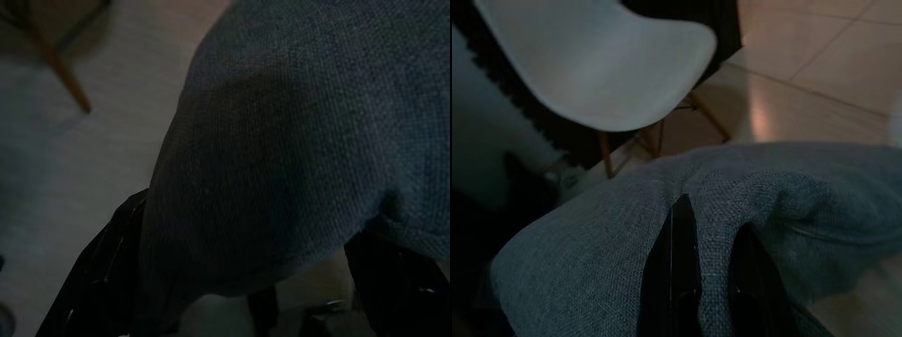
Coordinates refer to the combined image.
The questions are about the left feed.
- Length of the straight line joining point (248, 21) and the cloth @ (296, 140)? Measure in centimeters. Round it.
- 4 cm
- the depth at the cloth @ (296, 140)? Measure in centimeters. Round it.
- 6 cm
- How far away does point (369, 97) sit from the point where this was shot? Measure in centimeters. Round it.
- 6 cm
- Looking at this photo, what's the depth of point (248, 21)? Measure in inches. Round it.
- 3 in
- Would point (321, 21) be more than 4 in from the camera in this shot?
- no
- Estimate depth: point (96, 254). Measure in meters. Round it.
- 0.07 m
